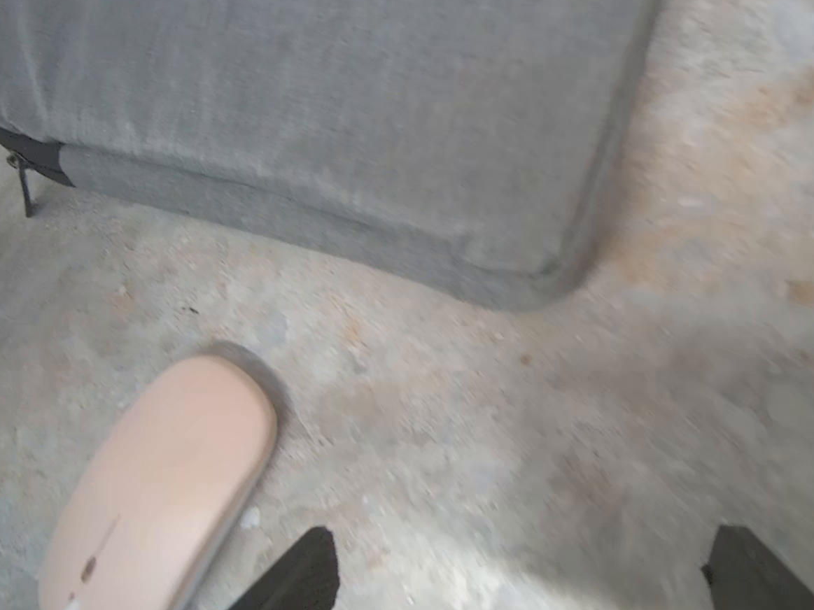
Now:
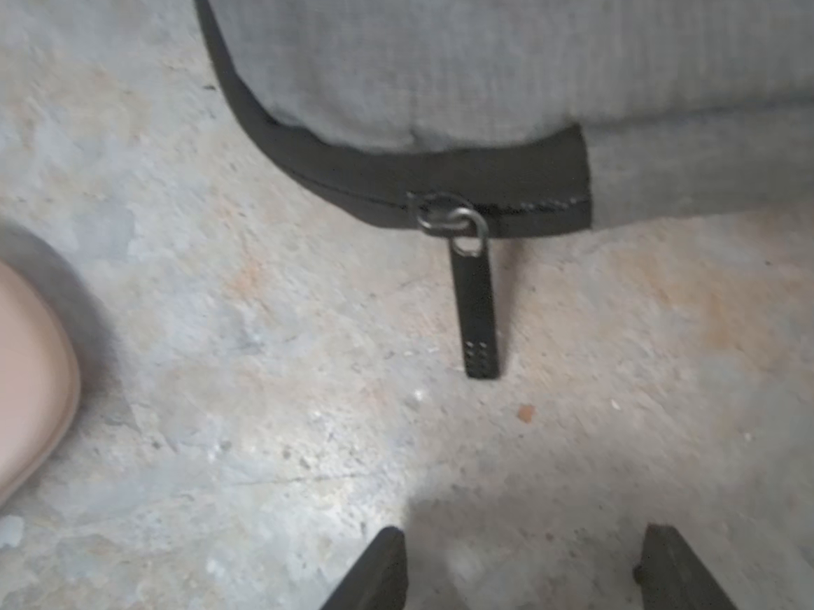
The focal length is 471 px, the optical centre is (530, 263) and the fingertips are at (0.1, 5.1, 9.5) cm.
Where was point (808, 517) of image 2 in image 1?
[720, 370]
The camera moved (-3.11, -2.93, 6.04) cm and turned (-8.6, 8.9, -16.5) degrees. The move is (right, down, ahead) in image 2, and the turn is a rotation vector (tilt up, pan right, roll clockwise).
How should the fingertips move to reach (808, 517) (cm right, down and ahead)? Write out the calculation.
Match in image 1: (720, 370)
Lens distortion: small
With the camera's turn undone = (720, 370) rotated by (8.6, -8.9, 16.5) degrees = (611, 331)
Shift in x = 611 - 808 = -197 px
Pixels from centre = 611 - 530 = 81 px
Depth = (focal length * move right - pixels from centre * move ahead) / shift = (471 * (-3.11) - 81 * 6.04) / (-197) = (-1464.81 - 489.24) / (-197) = -1954.05 / (-197) = 9.9 cm
Right of the camera: about 5.9 cm
Down from the camera: about 5.0 cm
From the fingertips = (right, down, depth) - fingertips = (5.9, 5.0, 9.9) - (0.1, 5.1, 9.5) = (5.8, -0.1, 0.4) cm
Between the fingers? no
